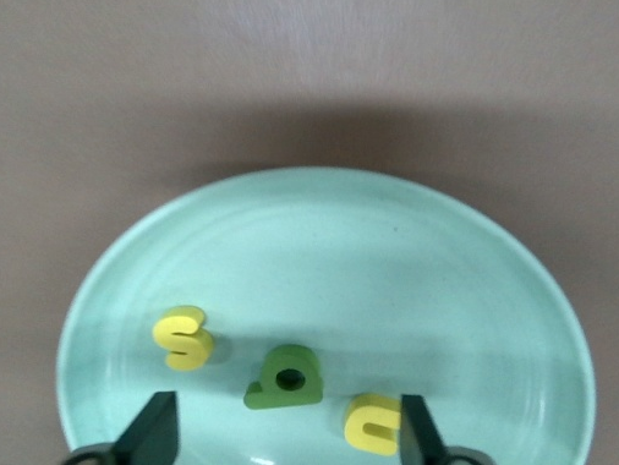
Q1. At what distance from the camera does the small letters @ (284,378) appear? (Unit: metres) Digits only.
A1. 0.193

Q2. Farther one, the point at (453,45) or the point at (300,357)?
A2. point at (300,357)

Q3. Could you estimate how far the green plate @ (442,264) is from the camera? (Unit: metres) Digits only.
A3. 0.173

